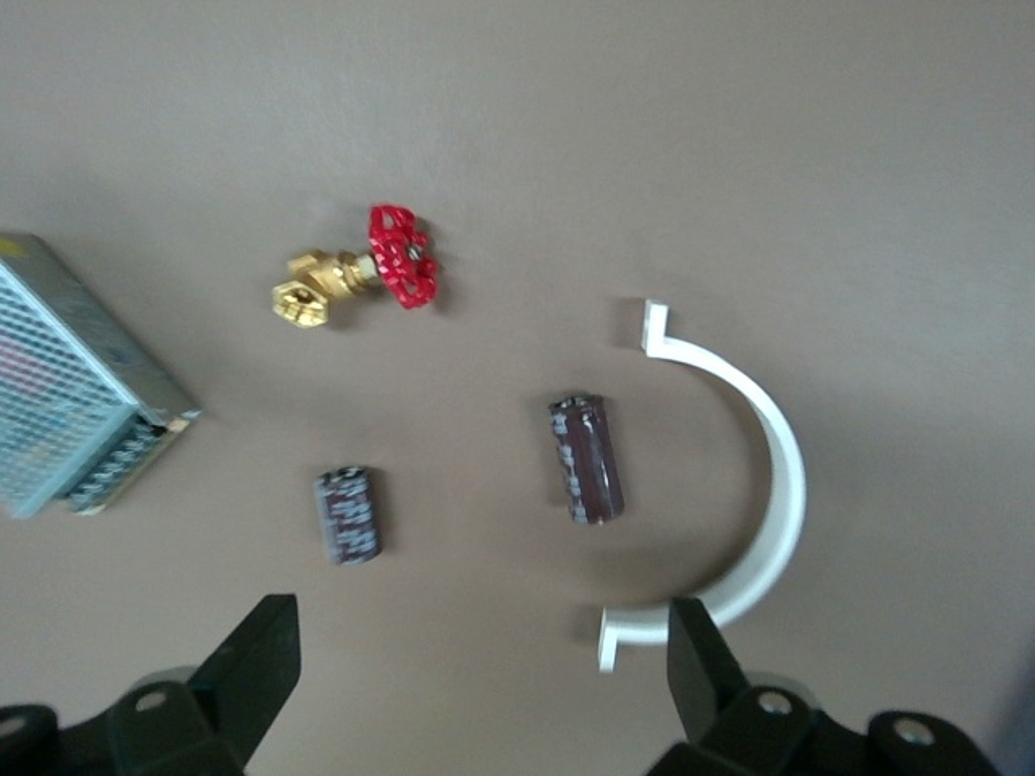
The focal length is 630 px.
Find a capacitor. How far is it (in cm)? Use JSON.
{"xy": [586, 456], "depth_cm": 32.2}
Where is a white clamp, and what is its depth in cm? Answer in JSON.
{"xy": [786, 489], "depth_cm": 32.0}
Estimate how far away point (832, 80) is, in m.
0.297
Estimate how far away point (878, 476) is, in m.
0.336
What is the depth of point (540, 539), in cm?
35.6
